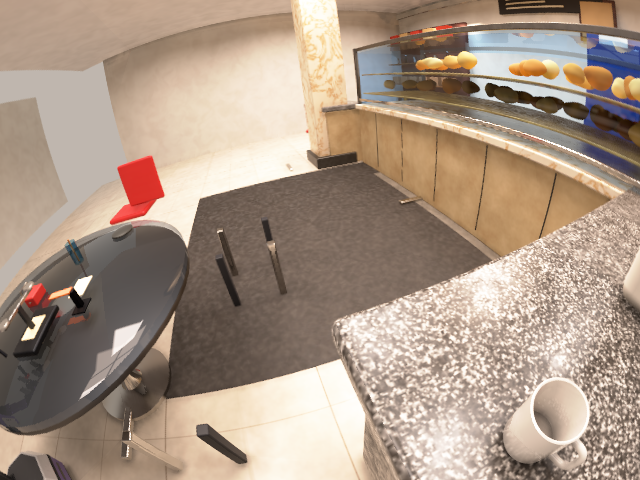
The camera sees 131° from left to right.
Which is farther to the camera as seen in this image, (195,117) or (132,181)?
(195,117)

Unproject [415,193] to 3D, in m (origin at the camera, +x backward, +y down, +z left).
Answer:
(-3.033, -0.530, -1.088)

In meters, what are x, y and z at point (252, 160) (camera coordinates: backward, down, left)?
(-5.192, -1.548, 1.314)

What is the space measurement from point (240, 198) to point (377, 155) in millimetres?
1947

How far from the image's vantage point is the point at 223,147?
21.755ft

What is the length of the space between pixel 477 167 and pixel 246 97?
6.00m

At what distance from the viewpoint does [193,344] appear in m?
1.60

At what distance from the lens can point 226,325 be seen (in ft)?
5.66

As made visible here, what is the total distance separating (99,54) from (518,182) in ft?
25.31

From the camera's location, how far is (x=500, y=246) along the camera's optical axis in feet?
6.32

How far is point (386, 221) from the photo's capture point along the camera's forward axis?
2.62m

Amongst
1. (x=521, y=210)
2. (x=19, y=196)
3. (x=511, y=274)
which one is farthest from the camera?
(x=19, y=196)

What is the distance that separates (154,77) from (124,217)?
5.07m

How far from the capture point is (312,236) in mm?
2544

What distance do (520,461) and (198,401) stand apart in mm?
1514

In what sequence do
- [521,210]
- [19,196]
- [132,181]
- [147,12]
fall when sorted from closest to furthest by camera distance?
1. [521,210]
2. [132,181]
3. [147,12]
4. [19,196]

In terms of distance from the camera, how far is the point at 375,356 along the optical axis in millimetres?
410

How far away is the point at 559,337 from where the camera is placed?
1.150ft

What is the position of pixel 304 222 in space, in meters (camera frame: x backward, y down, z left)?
(-2.786, -0.175, 0.155)

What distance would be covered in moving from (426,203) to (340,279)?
1472 mm

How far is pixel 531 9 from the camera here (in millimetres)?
2464

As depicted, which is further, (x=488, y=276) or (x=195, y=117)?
(x=195, y=117)

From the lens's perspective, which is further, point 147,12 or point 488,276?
point 147,12
